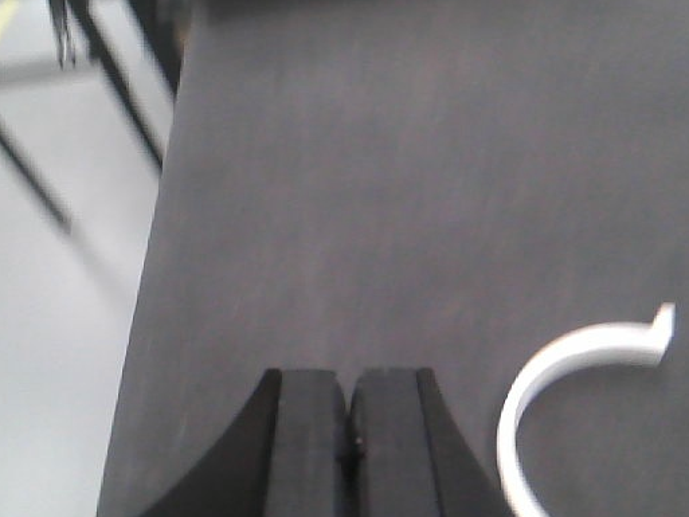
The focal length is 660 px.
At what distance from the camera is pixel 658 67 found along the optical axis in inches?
24.26

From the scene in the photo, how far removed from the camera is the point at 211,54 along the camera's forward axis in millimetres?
786

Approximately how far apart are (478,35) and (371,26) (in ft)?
0.422

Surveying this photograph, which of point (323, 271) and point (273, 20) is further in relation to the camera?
point (273, 20)

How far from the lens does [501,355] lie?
0.451 meters

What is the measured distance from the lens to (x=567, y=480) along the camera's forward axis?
0.396 metres

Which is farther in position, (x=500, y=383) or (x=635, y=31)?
(x=635, y=31)

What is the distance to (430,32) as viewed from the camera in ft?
2.382

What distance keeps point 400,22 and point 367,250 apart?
34.8cm

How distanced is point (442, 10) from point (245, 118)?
266 mm

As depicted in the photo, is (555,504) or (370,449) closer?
(370,449)

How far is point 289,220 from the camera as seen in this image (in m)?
0.573

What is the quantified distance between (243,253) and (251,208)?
0.052 m

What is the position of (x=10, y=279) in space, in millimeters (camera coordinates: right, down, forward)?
(-1048, 66, 2079)

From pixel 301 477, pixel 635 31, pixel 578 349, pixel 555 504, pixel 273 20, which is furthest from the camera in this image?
pixel 273 20

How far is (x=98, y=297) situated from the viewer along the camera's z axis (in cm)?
197.5

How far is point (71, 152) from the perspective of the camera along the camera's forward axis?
239.9 centimetres

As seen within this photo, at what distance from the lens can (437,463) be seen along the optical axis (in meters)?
0.092

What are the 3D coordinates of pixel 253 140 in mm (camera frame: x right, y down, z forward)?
(-92, -119, 658)

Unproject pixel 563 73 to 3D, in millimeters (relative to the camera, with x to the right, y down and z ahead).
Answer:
(211, -179, 636)

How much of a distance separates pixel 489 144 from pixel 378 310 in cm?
20.0

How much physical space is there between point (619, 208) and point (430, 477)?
1.556 ft

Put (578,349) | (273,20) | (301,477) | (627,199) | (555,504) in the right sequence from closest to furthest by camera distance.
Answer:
(301,477)
(555,504)
(578,349)
(627,199)
(273,20)
